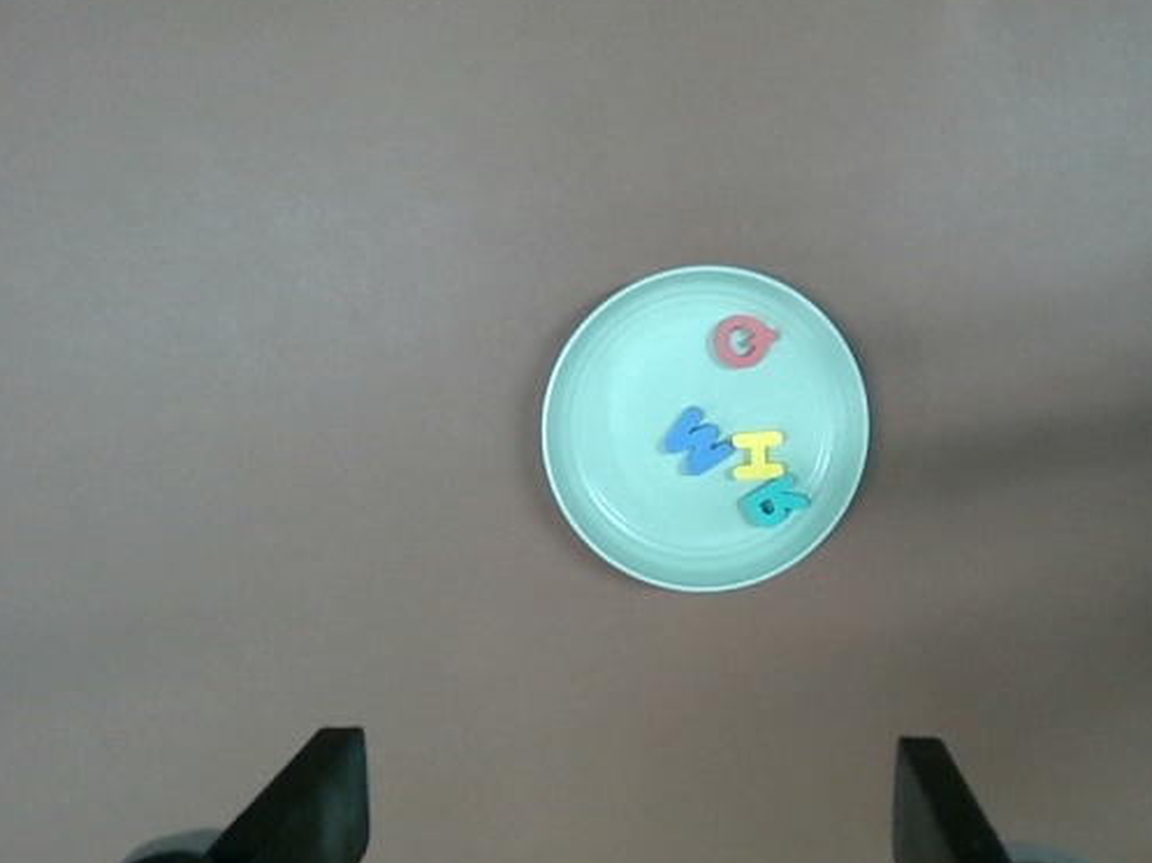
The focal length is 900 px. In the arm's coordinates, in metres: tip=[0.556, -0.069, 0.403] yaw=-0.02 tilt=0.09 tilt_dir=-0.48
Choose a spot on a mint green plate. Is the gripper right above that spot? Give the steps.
Mint green plate: pixel (638, 363)
Spot straight below the gripper: (620, 459)
Gap right in the image ~ 0.013 m
Gap up in the image ~ 0.060 m
Image right, in the arm's axes = (cos(yaw), sin(yaw)) = (cos(-0.02), sin(-0.02)) = (1.000, -0.020)
Image up, in the arm's axes = (-sin(yaw), cos(yaw)) = (0.020, 1.000)
Move = gap right * image right + gap up * image up = 0.013 * (1.000, -0.020) + 0.060 * (0.020, 1.000) = (0.014, 0.060) m
New position = tip + move = (0.556, -0.069) + (0.014, 0.060) = (0.570, -0.009) m
Distance to move = sqrt(0.014**2 + 0.060**2) = 0.062 m
Lined up (within 0.02 m)? 0.062 >= 0.02, so no
